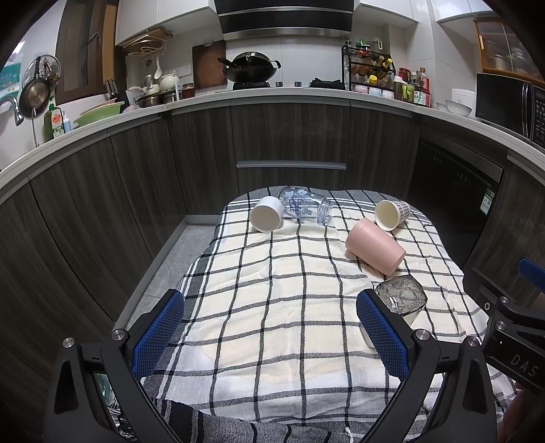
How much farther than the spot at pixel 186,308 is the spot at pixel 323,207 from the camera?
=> In this image, the spot at pixel 323,207 is behind the spot at pixel 186,308 by roughly 15.0 cm.
